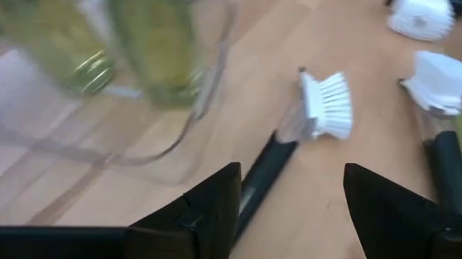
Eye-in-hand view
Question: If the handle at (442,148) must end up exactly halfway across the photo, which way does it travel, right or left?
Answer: Left.

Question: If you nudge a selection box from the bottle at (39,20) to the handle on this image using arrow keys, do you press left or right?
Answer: Right.

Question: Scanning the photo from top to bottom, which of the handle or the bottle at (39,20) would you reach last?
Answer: The handle.

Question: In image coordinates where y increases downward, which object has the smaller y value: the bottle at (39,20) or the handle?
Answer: The bottle.

